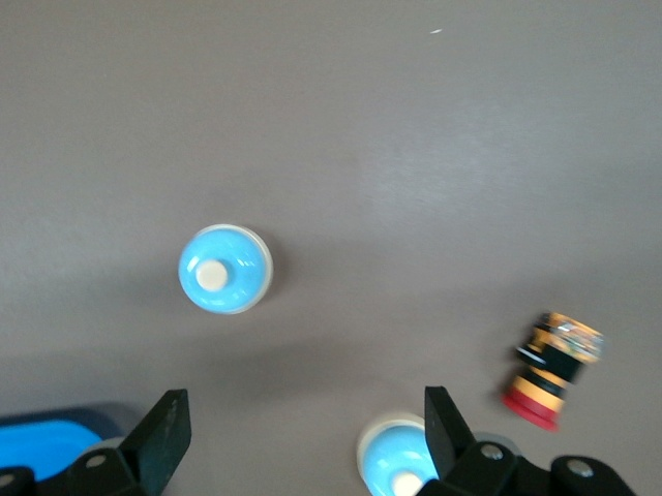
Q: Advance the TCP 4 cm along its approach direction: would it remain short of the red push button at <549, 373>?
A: yes
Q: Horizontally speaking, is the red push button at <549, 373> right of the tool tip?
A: yes
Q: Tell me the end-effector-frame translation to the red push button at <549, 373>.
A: 15.8 cm to the right, 3.6 cm down, 10.0 cm forward
